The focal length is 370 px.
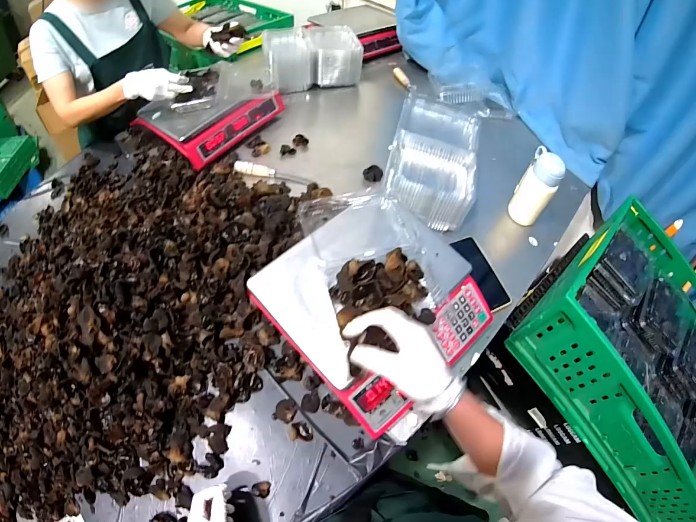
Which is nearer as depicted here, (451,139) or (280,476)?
(280,476)

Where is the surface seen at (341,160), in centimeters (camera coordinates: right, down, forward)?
(-1.4, -24.5, 86.3)

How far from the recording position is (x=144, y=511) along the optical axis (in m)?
0.432

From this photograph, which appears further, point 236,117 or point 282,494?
point 236,117

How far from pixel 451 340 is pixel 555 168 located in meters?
0.426

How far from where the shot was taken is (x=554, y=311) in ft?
1.618

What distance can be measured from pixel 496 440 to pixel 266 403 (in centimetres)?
36.3

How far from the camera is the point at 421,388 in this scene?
1.170 ft

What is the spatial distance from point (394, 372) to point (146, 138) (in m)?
0.885

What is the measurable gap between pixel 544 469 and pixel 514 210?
59.9 centimetres

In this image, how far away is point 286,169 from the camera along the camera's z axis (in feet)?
2.660

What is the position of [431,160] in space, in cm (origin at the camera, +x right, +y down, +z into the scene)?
(17.2, -20.9, 72.0)

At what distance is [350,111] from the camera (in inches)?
39.89

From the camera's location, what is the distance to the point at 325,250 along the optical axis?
570 mm

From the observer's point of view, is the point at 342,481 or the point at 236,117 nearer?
the point at 342,481

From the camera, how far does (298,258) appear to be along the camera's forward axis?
1.860ft

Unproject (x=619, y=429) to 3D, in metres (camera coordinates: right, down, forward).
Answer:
(0.480, 0.276, 0.452)

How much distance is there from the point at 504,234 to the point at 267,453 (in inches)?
26.03

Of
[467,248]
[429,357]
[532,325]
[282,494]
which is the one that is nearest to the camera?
[429,357]

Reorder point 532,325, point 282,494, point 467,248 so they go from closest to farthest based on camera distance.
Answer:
point 282,494 < point 532,325 < point 467,248

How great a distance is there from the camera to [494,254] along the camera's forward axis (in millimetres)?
746

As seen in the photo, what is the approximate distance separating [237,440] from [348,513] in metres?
0.230

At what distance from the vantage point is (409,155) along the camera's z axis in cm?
71.9
